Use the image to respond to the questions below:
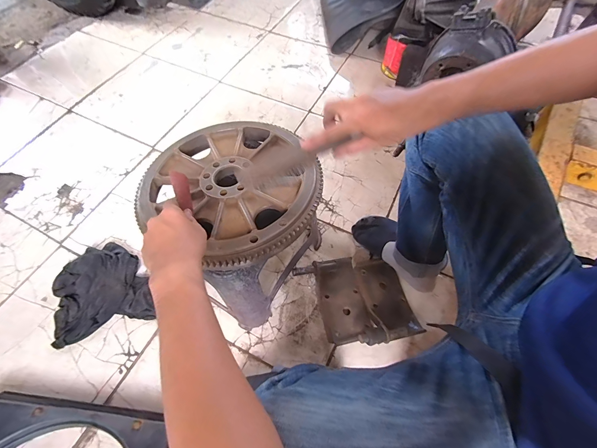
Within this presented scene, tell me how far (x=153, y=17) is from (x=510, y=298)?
5.889 feet

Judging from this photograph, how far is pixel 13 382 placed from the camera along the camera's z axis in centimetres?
64.4

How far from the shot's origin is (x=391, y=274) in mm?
736

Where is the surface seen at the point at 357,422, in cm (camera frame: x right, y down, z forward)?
(4.6, 15.3, 22.1)

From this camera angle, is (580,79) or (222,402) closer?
(222,402)

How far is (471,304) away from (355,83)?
1015mm

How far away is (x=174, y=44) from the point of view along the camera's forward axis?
126.9cm

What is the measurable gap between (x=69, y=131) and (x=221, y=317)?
896mm

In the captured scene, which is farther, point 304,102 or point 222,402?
point 304,102

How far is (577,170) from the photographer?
73.1 centimetres

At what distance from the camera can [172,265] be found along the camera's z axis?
285mm

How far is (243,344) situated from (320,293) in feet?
0.722

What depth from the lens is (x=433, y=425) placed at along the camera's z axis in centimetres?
24.7

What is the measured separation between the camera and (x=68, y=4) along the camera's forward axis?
137.3cm

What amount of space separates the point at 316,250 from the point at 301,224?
1.214 feet

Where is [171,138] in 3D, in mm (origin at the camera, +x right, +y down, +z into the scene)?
(-450, -303, 1013)

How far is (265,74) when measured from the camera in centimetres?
118.3

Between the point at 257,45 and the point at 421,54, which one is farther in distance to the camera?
the point at 257,45

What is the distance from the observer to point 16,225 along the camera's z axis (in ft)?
2.771

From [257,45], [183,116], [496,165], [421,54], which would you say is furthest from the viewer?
[257,45]

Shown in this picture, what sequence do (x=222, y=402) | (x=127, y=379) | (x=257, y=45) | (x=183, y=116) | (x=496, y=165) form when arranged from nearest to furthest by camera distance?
(x=222, y=402) → (x=496, y=165) → (x=127, y=379) → (x=183, y=116) → (x=257, y=45)

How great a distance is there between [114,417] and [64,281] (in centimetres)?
37.0

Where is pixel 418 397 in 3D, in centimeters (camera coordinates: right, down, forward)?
(11.4, 16.5, 27.1)
